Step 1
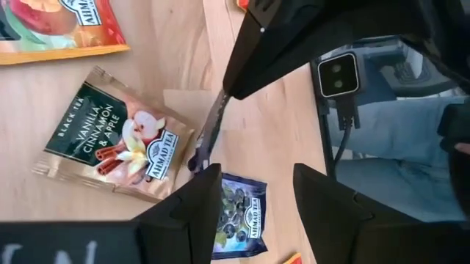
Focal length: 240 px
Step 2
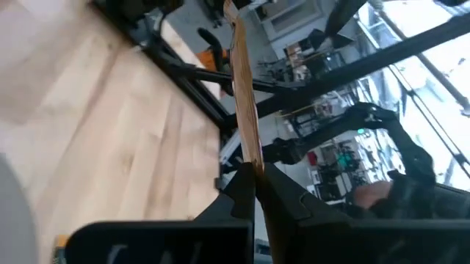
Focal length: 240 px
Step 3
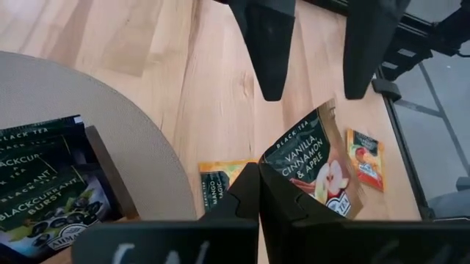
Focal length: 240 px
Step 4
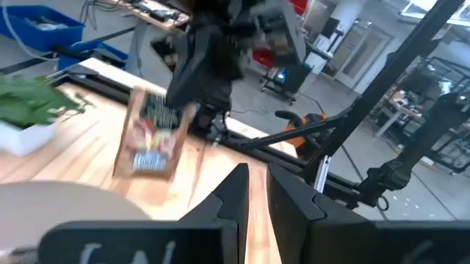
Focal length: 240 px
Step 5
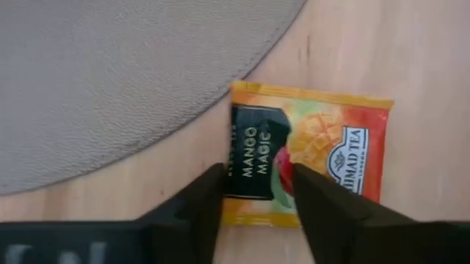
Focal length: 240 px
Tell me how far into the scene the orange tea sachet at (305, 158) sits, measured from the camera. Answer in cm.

approximately 9.4 centimeters

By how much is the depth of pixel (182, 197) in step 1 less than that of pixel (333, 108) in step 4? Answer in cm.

421.4 centimeters

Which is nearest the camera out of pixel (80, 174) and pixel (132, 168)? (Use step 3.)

pixel (80, 174)

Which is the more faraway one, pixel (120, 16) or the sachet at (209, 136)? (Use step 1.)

pixel (120, 16)

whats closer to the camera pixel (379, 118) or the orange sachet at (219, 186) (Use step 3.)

the orange sachet at (219, 186)

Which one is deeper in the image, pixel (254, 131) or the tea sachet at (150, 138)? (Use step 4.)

pixel (254, 131)

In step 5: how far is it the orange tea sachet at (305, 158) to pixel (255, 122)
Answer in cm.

approximately 2.4 centimeters

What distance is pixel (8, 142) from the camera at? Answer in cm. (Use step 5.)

approximately 8.5 centimeters

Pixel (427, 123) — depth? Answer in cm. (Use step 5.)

approximately 10.6 centimeters

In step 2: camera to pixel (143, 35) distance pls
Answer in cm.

approximately 45.8 centimeters

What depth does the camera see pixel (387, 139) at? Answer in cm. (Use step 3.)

approximately 36.3 centimeters

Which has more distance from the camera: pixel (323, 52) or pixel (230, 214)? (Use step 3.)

pixel (323, 52)

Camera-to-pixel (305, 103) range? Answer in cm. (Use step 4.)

approximately 435.7 centimeters

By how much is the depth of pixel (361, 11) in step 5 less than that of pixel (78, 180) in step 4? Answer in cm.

30.7 centimeters

